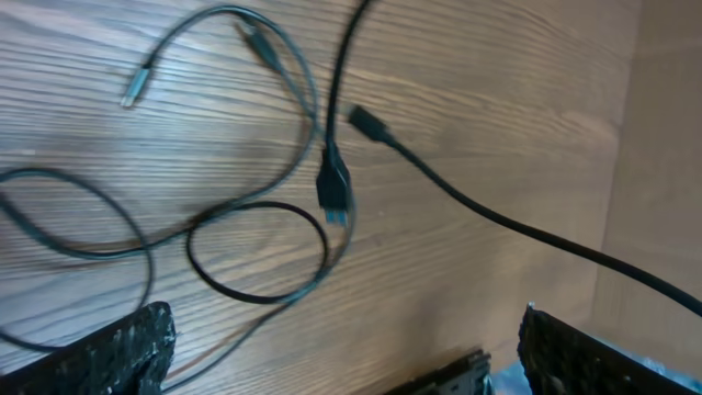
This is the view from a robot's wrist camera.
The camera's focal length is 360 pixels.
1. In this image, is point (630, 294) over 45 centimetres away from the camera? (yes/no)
Yes
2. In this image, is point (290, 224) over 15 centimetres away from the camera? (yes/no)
Yes
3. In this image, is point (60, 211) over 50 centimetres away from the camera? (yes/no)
No
